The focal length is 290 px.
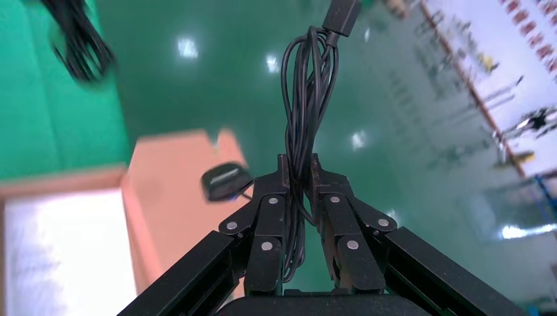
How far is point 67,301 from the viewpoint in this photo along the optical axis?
1.323 ft

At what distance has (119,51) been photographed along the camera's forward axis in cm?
63.6

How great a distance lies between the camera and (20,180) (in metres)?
0.427

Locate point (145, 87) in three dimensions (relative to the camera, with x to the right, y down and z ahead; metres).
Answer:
(-0.301, -0.165, 0.637)

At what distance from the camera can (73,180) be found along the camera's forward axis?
1.531 ft

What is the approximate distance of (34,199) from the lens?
0.429 meters

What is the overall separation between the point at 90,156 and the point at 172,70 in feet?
0.999

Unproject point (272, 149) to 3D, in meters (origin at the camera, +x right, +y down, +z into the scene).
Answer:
(-0.020, -0.033, 0.776)

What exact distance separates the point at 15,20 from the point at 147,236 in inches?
18.87

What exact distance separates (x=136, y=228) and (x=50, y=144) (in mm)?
202

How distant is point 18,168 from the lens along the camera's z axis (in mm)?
434

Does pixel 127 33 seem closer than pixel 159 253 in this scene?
No

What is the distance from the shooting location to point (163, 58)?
705 mm

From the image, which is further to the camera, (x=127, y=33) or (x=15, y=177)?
(x=127, y=33)

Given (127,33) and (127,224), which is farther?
(127,33)

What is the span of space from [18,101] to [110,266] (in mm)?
316

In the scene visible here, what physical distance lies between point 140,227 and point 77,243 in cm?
9.3

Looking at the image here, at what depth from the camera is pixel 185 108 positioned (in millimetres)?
675

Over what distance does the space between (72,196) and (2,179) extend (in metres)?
0.088

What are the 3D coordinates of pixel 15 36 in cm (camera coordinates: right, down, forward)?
(-48.2, -22.7, 51.8)

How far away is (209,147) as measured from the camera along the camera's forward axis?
620 mm
